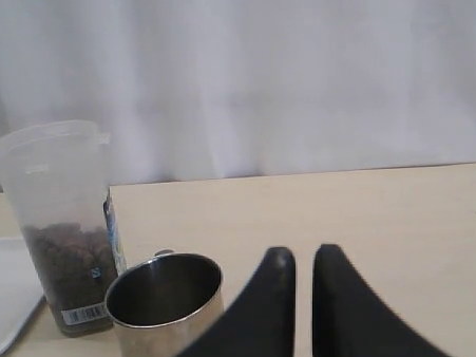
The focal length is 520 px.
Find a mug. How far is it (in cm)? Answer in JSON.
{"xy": [162, 304], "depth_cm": 42.2}
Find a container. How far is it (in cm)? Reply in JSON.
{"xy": [49, 165], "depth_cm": 39.0}
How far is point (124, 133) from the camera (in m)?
0.708
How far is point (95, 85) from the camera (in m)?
0.675
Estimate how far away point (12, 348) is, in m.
0.449
